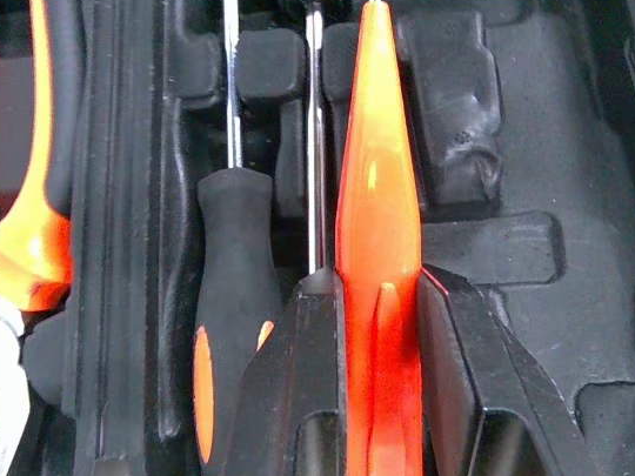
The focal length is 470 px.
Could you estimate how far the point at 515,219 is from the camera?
0.120 meters

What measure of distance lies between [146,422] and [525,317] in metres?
0.093

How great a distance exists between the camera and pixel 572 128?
122 millimetres

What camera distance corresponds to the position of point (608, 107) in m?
0.118

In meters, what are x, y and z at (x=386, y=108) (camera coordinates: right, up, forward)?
(0.014, 0.026, 0.093)

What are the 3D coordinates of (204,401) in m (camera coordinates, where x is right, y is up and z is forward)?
(-0.026, -0.038, 0.106)

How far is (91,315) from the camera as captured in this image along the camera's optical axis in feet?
0.351

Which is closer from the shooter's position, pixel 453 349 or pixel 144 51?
pixel 453 349

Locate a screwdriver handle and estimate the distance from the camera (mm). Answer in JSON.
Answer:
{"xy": [232, 296], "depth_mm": 106}

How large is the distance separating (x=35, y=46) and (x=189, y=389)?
9.9 cm

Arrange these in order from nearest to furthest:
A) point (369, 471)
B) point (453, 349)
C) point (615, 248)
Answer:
point (453, 349)
point (369, 471)
point (615, 248)

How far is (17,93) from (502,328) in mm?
141

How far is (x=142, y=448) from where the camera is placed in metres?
0.100

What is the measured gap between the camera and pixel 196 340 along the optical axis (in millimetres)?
108

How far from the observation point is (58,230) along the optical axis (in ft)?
0.393

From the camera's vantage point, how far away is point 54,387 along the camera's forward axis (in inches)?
4.45

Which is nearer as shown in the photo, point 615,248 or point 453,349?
point 453,349

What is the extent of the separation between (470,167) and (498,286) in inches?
1.30
